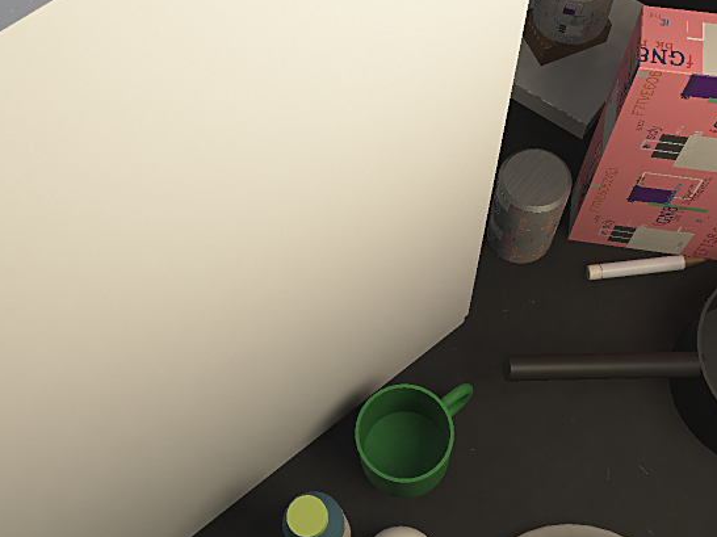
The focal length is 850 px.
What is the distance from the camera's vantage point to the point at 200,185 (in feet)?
1.133

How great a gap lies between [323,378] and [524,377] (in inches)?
6.48

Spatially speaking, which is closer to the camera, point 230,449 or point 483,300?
point 230,449

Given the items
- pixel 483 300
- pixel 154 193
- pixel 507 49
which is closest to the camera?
pixel 154 193

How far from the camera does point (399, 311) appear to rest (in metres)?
0.664

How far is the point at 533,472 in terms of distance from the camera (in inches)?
30.50

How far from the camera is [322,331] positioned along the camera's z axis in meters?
0.579

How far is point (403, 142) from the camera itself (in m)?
0.439

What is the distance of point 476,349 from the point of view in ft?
2.700

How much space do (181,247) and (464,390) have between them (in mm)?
412

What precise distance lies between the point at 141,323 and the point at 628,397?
0.542 m

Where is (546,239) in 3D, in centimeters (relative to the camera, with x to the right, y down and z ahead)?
(18.2, -2.8, 81.3)

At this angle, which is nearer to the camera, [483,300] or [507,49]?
[507,49]

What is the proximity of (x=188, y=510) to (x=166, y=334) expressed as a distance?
319 millimetres

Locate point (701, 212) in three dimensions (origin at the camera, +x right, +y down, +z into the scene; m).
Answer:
(0.312, -0.051, 0.764)

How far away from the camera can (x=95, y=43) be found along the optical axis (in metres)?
0.252

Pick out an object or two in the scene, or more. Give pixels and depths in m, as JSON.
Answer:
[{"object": "can", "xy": [528, 204], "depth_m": 0.746}, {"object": "bottle", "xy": [317, 528], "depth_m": 0.624}, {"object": "mug", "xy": [407, 437], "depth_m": 0.789}, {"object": "marker", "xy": [641, 267], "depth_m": 0.832}]

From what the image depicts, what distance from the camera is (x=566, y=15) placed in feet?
2.755
